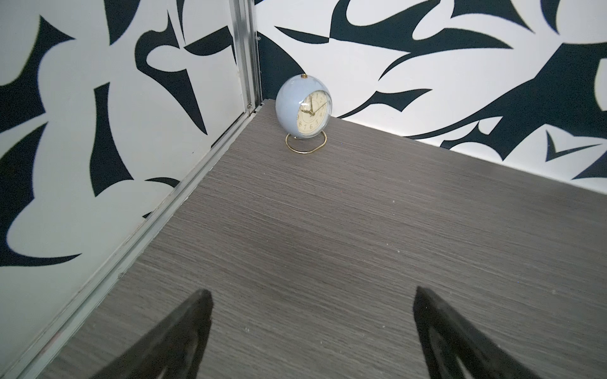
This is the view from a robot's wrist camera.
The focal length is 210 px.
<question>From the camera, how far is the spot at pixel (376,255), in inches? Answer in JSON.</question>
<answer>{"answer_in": 10.2}</answer>
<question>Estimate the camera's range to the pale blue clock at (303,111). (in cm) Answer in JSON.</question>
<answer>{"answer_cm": 31.0}</answer>
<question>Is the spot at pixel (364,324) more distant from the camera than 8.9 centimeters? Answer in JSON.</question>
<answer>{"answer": true}</answer>
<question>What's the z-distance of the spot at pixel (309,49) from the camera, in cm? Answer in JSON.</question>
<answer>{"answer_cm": 39.9}</answer>
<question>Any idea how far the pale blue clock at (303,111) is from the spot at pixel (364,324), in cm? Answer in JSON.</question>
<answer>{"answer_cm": 25.8}</answer>
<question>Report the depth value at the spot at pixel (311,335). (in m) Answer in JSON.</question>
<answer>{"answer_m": 0.204}</answer>
